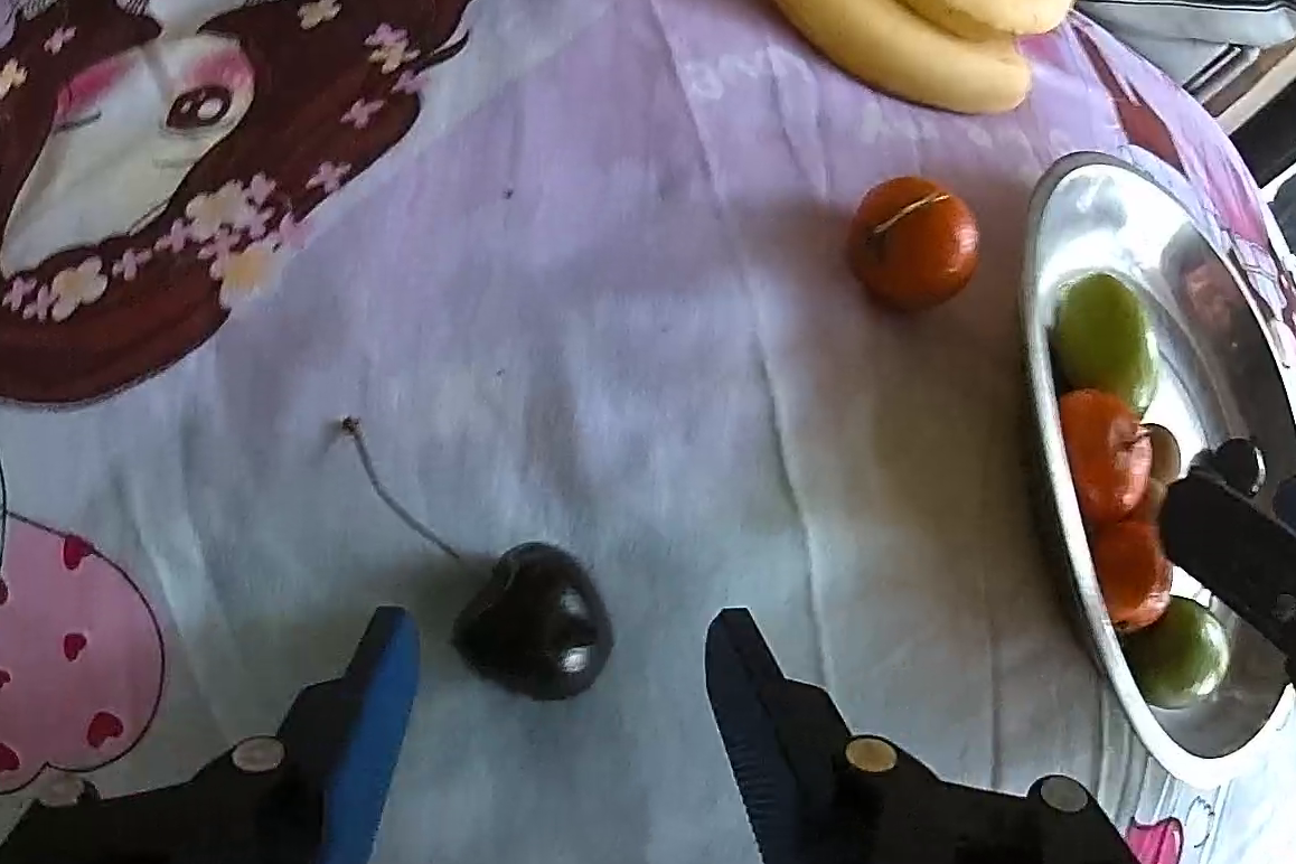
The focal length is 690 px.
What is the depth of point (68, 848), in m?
0.054
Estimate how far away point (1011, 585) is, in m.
0.158
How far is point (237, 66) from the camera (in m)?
0.165
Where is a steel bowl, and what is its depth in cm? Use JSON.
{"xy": [1097, 213], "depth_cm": 19.6}
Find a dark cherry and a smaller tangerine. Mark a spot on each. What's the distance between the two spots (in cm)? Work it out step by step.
Dark cherry: at (532, 631), depth ~ 12.0 cm
Smaller tangerine: at (910, 247), depth ~ 15.9 cm
Difference in the image plane ~ 13.1 cm
Depth difference = 15.9 - 12.0 = 3.9 cm
Total distance = sqrt(difference in the image plane**2 + depth difference**2) = sqrt(13.1**2 + 3.9**2) = 13.7 cm
